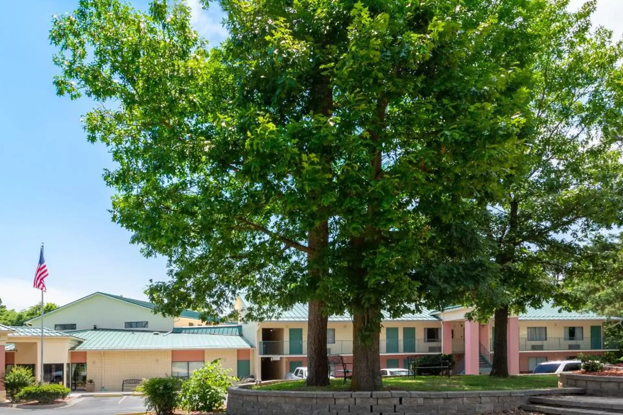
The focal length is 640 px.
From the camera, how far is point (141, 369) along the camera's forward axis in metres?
42.0

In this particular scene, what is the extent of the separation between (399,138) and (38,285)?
76.9ft

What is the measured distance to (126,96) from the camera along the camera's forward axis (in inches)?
610

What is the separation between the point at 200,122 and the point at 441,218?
5836 mm

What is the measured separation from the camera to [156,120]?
1479 centimetres

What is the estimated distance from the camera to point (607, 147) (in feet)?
73.1

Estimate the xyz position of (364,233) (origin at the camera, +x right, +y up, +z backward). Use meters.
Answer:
(1.08, -0.53, -13.36)

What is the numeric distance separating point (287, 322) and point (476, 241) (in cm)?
2841

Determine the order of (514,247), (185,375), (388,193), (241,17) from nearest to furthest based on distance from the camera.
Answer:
(388,193) < (241,17) < (514,247) < (185,375)

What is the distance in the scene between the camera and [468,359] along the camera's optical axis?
39735 millimetres

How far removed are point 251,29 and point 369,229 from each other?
5345 mm

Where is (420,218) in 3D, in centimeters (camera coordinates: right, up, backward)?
(240, -26, -1448)

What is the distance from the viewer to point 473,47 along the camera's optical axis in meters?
14.4

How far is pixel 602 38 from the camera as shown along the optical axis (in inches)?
898

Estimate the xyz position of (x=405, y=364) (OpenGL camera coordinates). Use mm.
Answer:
(6446, -10833, -44574)

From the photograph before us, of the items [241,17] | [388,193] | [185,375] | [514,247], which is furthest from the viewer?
[185,375]

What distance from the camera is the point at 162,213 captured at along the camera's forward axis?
14.2 m

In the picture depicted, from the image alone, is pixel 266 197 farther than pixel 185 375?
No

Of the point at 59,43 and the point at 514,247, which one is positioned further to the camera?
the point at 514,247

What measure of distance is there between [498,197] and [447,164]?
1.81 m

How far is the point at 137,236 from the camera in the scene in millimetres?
15005

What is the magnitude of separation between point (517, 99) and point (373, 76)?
133 inches

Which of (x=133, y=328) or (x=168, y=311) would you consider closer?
(x=168, y=311)
